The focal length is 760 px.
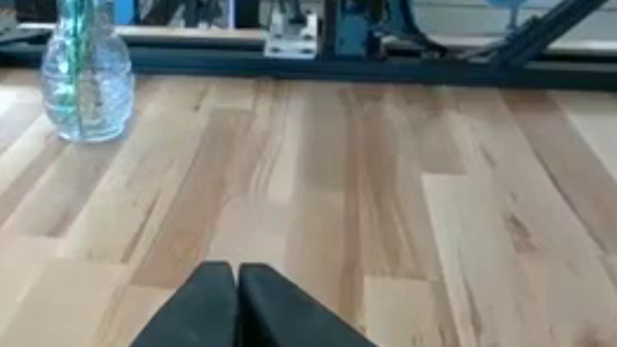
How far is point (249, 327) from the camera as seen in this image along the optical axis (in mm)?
88

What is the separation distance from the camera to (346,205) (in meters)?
0.516

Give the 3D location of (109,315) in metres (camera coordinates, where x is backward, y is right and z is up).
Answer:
(-0.386, -0.104, -0.074)

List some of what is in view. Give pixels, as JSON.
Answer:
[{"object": "clear vase", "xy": [85, 78]}]

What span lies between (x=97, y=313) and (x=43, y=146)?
0.764 feet

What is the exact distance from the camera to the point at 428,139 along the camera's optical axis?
627mm

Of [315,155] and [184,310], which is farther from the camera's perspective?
[315,155]

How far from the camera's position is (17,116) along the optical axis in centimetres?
63.7

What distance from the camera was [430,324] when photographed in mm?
400

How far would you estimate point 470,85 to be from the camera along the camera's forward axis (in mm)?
755

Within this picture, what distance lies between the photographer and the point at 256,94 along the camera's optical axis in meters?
0.707

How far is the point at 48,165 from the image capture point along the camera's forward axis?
54.9cm

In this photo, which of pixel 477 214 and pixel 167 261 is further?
pixel 477 214

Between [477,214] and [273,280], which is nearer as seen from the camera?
[273,280]

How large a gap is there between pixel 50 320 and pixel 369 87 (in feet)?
1.433

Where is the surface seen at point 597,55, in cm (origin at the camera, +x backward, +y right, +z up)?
(-79.8, 27.5, 11.6)

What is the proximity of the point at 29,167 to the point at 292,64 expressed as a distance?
29.7cm

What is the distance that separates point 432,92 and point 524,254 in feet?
0.943
